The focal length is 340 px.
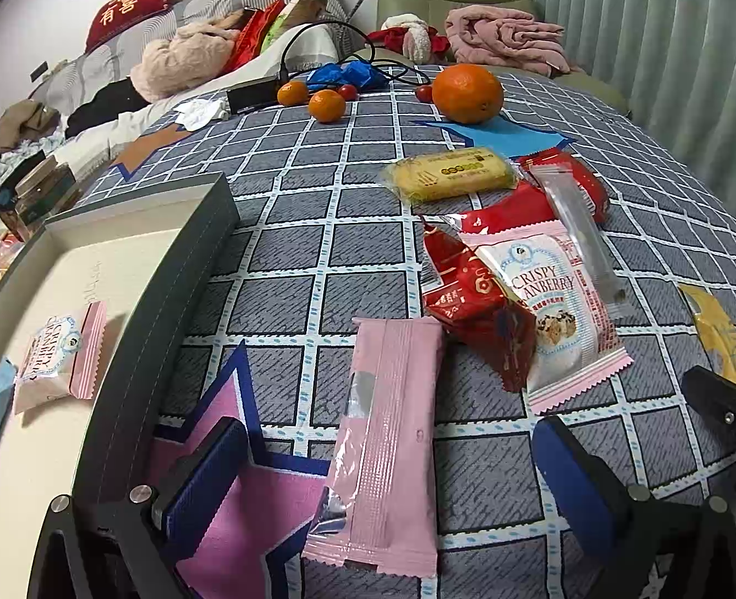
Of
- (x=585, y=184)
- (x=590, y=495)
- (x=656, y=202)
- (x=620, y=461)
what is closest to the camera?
(x=590, y=495)

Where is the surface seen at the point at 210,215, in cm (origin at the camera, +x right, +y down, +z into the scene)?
(-8.3, -4.5, 16.2)

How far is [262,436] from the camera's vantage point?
0.110 meters

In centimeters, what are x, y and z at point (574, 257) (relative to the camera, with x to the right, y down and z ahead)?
(8.7, -1.9, 12.4)

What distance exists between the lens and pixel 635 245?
0.550 ft

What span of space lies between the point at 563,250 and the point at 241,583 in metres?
0.175

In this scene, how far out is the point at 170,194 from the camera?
181 mm

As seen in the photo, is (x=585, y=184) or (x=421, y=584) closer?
(x=421, y=584)

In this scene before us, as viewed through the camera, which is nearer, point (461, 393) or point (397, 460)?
point (397, 460)

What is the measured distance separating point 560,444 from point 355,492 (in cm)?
6.2

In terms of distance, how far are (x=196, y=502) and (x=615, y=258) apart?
0.225 metres

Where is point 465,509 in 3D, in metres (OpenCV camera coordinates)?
(0.030, 0.066, 0.089)

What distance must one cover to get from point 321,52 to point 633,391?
112.0 centimetres

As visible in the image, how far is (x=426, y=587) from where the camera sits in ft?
0.238

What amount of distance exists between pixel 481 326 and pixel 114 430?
0.134 meters

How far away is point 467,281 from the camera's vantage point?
0.114m

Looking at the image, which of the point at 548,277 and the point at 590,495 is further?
the point at 548,277

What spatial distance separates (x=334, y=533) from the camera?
0.268 feet

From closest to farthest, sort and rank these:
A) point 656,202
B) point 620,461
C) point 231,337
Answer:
point 620,461 → point 231,337 → point 656,202

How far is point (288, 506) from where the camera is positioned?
0.305 feet

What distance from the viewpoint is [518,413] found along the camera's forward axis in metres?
0.110

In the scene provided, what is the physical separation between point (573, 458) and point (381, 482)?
0.180 feet

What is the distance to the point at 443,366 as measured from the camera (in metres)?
0.124
